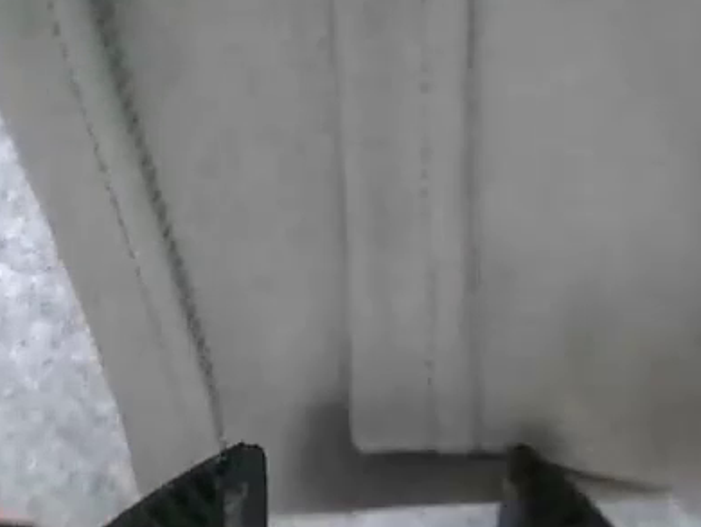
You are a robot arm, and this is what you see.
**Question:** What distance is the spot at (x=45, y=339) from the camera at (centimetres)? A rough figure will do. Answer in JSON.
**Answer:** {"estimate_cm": 13}

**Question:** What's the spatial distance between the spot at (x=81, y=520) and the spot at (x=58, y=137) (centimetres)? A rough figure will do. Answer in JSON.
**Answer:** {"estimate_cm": 8}

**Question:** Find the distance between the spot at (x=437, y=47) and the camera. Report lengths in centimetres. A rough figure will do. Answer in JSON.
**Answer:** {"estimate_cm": 11}

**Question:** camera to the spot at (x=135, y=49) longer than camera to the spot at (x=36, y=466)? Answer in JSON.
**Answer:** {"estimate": false}

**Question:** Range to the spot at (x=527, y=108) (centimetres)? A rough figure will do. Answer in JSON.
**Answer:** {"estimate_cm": 11}

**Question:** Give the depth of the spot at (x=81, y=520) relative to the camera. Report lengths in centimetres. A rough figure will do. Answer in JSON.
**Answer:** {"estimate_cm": 15}

